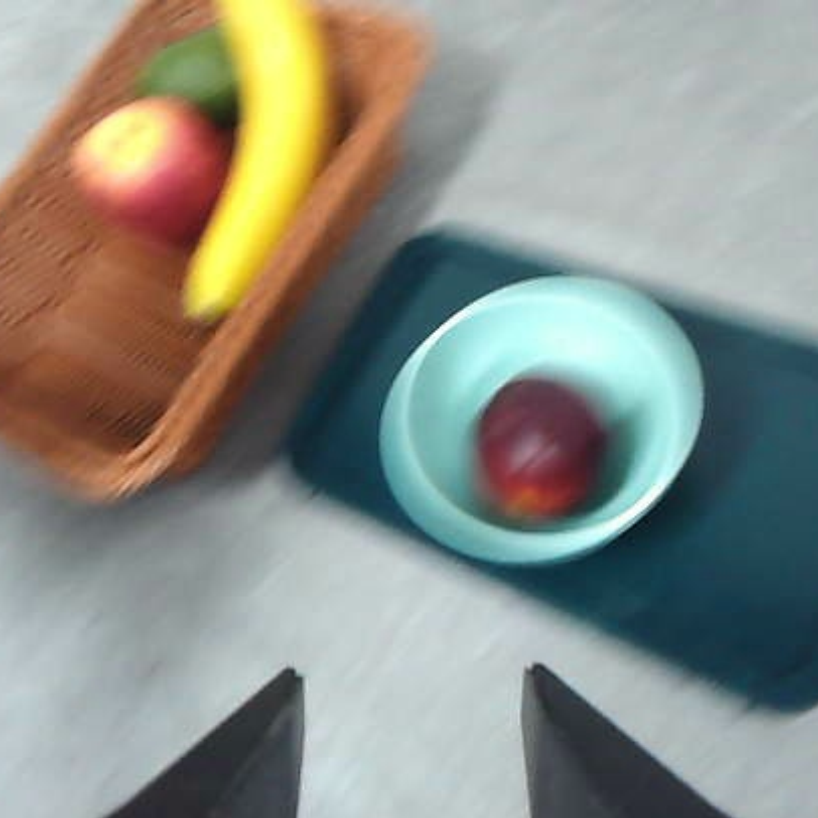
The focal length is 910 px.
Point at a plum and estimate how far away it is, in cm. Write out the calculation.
Pixel: (536, 446)
Opposite edges: (541, 377), (541, 520)
Apparent span = 520 − 377 = 143 px
Actual span ≈ 5.9 cm
Distance = focal length × actual span / apparent span = 910 × 5.9 / 143 = 37.5 cm
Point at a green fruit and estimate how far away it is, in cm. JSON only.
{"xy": [194, 71], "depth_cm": 49.6}
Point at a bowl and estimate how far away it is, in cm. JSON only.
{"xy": [635, 343], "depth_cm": 38.1}
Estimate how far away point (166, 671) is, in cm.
42.4
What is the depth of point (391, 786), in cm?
37.6
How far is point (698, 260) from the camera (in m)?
0.435
